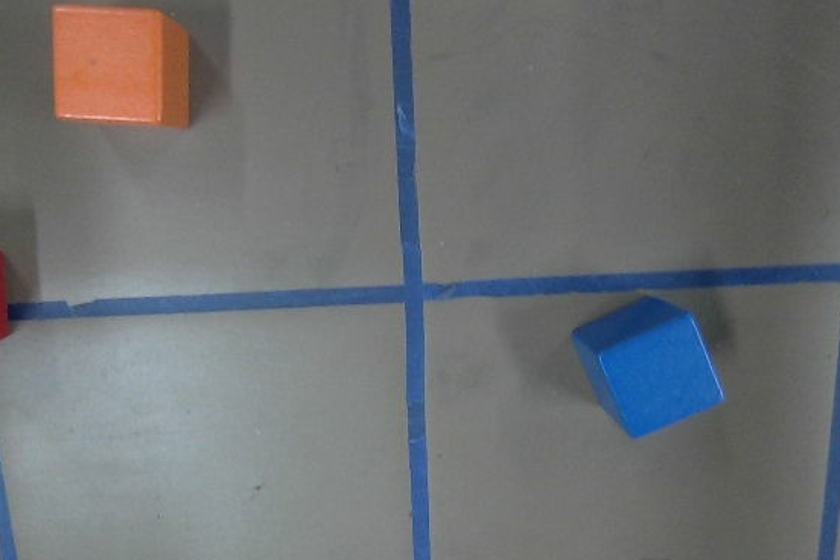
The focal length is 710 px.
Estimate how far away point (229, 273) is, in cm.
38.2
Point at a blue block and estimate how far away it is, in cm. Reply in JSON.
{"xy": [642, 353], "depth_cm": 33.5}
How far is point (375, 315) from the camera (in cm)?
38.6
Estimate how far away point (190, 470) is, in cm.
40.8
